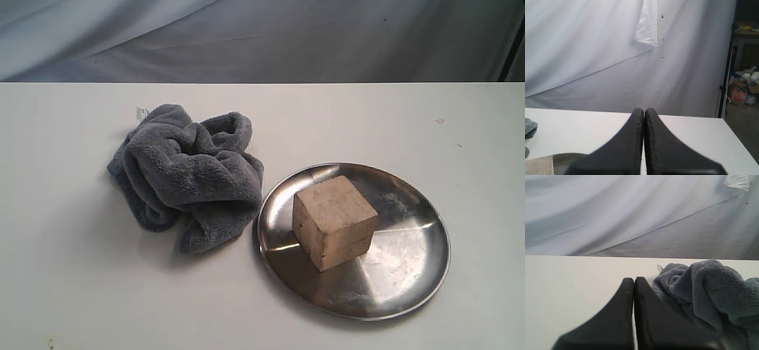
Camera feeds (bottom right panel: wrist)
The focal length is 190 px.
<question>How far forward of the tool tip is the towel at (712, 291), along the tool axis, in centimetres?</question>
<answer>9.5cm</answer>
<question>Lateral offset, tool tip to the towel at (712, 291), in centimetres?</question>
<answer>9.1cm to the right</answer>
